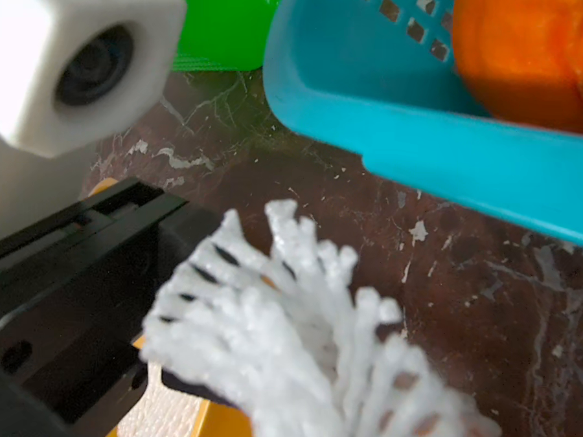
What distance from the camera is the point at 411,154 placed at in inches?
3.78

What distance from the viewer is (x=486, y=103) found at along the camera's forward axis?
0.151 meters

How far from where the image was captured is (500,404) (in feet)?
0.538

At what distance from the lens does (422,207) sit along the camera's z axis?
212mm

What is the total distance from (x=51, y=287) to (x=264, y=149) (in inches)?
8.86

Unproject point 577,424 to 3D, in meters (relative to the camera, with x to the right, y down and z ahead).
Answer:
(0.099, 0.066, 0.144)

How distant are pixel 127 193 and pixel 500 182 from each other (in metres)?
0.117

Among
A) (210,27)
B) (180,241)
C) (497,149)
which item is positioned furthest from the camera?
(210,27)

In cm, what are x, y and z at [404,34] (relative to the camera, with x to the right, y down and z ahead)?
(4.2, -6.4, 16.0)

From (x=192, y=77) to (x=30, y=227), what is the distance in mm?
343

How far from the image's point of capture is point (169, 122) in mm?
451

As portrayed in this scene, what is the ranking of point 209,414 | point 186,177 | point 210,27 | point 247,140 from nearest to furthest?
point 209,414 < point 210,27 < point 247,140 < point 186,177

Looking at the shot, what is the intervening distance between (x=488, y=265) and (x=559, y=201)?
0.118 metres

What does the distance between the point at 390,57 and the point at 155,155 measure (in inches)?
13.44

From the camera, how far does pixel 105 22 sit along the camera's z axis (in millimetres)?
76

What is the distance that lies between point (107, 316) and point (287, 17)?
0.339 feet

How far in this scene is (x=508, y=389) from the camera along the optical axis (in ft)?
0.535

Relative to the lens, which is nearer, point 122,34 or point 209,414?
point 122,34

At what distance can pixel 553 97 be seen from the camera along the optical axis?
130mm

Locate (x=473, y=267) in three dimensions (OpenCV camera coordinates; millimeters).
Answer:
(79, 20, 185)

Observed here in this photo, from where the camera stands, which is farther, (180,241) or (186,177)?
(186,177)

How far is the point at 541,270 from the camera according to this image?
16.5 cm

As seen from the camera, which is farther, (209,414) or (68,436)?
(209,414)
